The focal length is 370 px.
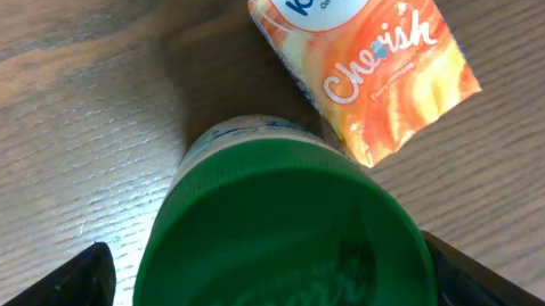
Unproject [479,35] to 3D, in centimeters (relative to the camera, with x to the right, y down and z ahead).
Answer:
(8.8, -5.0, 15.9)

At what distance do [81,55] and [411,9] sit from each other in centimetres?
12.4

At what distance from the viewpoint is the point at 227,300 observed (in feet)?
0.246

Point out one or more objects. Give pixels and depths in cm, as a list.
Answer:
- jar (283, 245): 7.5 cm
- orange tissue pack (364, 40): 12.6 cm

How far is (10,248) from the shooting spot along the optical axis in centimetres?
15.4

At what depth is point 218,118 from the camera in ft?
0.503

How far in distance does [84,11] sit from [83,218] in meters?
0.086

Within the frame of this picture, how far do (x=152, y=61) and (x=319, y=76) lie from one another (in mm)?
68

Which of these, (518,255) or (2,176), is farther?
(518,255)

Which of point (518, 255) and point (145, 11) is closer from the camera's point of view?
point (145, 11)

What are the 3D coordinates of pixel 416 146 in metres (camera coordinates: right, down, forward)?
(0.063, -0.003, 0.166)

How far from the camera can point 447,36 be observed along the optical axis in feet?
0.417

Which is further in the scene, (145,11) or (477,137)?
(477,137)

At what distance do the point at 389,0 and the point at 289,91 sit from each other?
0.052 m

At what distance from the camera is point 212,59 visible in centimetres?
14.8

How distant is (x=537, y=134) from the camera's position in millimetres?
172

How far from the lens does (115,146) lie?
15.0 centimetres

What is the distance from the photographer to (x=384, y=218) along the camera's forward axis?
7.7 cm
